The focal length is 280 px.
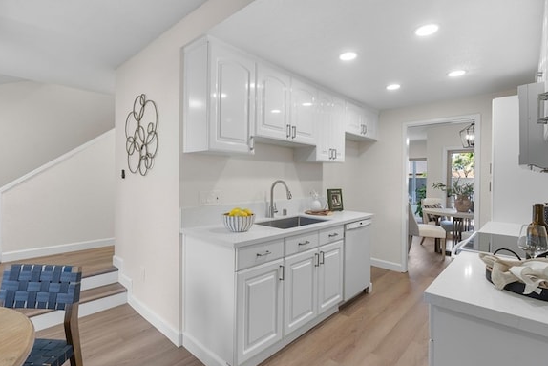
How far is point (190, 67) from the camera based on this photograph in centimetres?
209

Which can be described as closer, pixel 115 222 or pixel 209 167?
pixel 209 167

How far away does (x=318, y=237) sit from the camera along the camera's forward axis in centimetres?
243

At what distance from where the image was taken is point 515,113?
2607 mm

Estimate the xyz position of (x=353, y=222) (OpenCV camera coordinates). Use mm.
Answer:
(822, 406, 2928)

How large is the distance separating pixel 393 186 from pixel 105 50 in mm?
3903

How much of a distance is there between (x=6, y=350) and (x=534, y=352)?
171 centimetres

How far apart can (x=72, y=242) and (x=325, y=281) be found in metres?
3.42

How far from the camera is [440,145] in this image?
276 inches

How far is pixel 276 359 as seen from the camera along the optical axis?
2029mm

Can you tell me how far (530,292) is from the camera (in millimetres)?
1013

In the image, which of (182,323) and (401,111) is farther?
(401,111)

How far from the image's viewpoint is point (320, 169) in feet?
11.8

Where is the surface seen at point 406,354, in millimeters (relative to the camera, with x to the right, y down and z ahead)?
(997, 1293, 2159)

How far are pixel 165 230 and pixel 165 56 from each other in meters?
1.47

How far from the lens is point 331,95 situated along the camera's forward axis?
10.5 ft

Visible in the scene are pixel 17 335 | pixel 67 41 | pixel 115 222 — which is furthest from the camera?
pixel 115 222

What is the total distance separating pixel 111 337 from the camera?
2.22m

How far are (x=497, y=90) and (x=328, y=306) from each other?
305 centimetres

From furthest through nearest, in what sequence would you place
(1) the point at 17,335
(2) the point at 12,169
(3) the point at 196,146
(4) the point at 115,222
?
(2) the point at 12,169, (4) the point at 115,222, (3) the point at 196,146, (1) the point at 17,335

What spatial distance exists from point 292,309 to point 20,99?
4.95 meters

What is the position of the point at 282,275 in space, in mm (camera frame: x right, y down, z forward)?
(56, 681, 2056)

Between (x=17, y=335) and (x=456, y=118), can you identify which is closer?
(x=17, y=335)
